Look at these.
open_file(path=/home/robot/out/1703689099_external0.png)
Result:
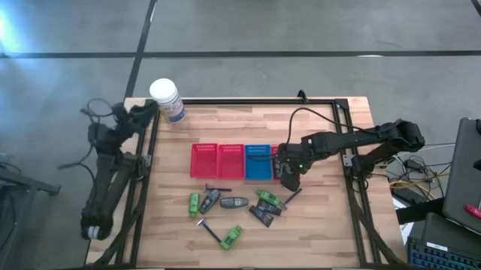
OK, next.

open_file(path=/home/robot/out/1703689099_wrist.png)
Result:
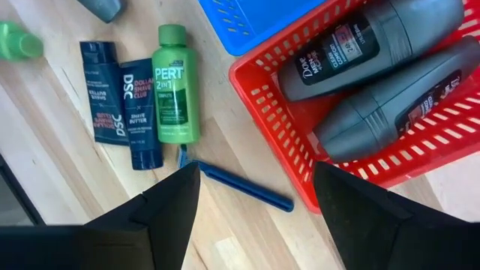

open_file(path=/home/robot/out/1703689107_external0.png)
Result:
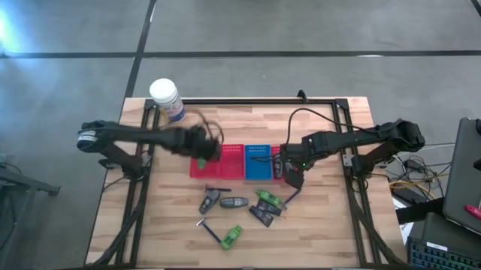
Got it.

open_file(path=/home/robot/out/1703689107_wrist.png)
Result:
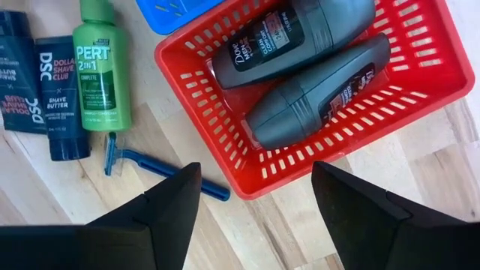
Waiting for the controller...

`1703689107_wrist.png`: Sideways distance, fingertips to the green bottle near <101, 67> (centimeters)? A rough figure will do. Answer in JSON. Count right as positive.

{"right_cm": -11}

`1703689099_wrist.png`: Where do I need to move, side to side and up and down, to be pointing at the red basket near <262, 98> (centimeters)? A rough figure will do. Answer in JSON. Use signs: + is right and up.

{"right_cm": 1, "up_cm": 2}

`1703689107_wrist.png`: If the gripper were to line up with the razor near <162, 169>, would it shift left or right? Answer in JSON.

{"answer": "left"}

